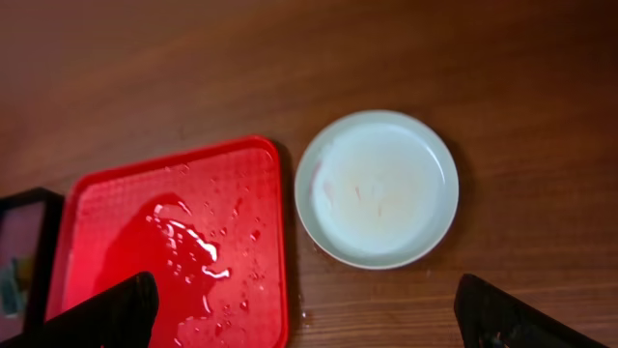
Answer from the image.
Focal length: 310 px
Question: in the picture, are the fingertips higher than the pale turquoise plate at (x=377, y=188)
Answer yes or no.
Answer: No

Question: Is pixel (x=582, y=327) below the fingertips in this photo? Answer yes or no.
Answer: Yes

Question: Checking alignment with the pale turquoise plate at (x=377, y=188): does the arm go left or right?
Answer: right

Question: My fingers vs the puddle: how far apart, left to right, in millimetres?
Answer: 176 left

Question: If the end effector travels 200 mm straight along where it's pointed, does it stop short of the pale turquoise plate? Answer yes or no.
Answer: Yes

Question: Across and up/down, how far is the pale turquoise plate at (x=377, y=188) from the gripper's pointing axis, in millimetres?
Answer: 84 right; 104 down

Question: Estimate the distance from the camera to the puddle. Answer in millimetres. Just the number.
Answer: 449

